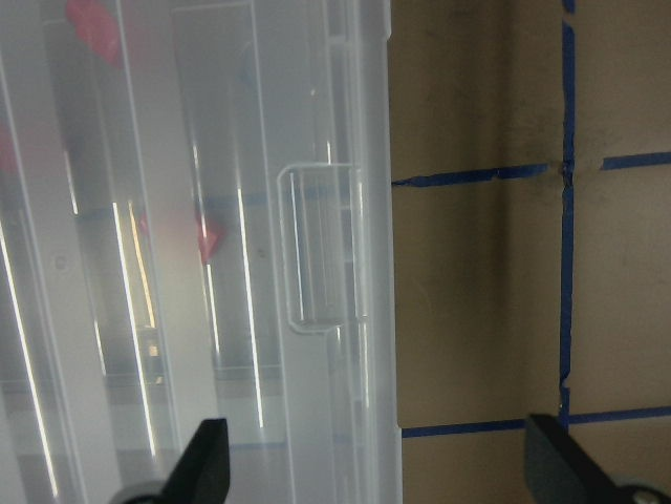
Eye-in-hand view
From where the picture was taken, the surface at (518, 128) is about 40 centimetres away.
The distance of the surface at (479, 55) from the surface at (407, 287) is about 20 centimetres.
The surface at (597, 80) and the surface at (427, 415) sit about 33 centimetres from each other.
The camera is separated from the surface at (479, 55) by 39 centimetres.
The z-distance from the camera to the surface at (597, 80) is 39 centimetres.
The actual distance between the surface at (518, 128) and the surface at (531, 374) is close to 23 centimetres.
